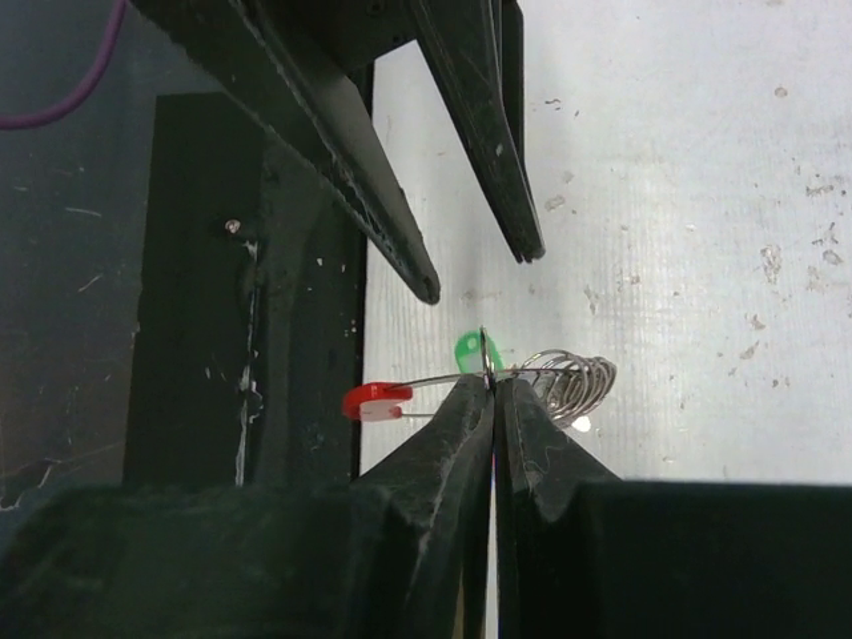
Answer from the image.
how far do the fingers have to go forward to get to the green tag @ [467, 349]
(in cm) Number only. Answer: 11.1
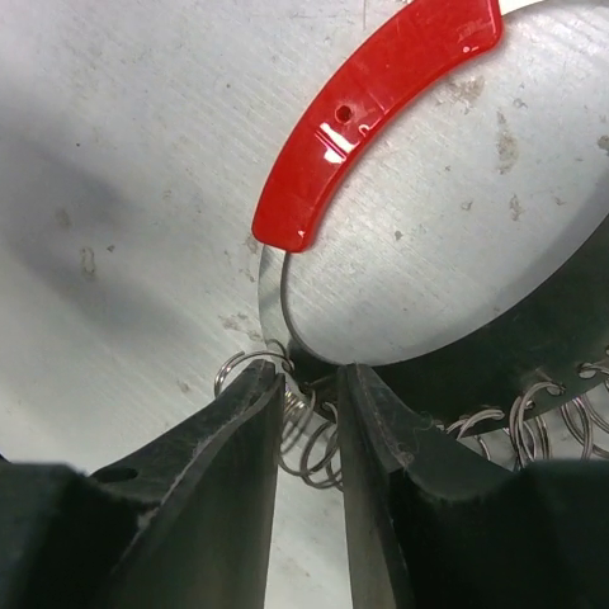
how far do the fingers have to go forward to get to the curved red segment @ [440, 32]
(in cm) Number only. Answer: 4.0
